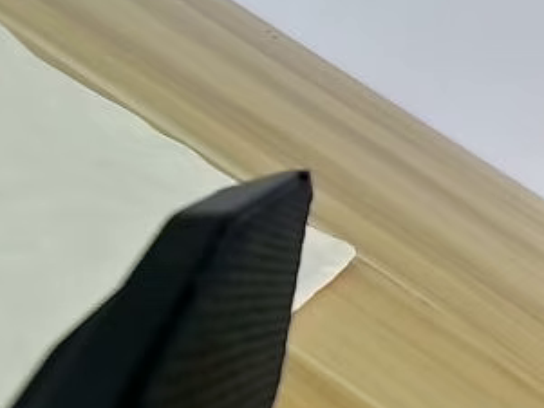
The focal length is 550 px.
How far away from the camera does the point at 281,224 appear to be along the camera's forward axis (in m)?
0.089

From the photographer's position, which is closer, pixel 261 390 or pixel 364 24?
pixel 261 390

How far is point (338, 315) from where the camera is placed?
0.997 ft

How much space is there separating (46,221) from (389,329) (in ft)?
0.595

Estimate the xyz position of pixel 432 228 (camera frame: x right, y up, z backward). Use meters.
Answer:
(0.128, -0.021, -0.428)

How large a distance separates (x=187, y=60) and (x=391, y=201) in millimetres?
206

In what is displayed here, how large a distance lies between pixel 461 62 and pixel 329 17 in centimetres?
15.4

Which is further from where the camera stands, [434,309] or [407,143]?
[407,143]

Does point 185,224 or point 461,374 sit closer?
point 185,224

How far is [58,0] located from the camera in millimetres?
445

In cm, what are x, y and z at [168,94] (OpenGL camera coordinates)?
(-7.3, 8.0, -41.2)

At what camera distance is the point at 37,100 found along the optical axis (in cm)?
34.4

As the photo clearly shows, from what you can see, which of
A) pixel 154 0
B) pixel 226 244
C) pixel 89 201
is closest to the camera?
pixel 226 244

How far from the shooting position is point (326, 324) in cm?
29.4

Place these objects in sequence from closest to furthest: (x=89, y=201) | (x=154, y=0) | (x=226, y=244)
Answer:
(x=226, y=244) < (x=89, y=201) < (x=154, y=0)

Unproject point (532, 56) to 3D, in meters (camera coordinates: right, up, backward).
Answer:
(0.268, 0.152, -0.521)

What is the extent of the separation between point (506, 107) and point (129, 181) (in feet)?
1.348

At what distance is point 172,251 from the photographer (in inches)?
2.78

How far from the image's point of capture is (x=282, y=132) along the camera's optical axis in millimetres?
448

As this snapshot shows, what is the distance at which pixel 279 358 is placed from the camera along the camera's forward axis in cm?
9.3

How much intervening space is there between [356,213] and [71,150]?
0.604ft

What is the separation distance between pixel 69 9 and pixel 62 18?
2.0cm

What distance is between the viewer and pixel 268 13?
61.1 cm
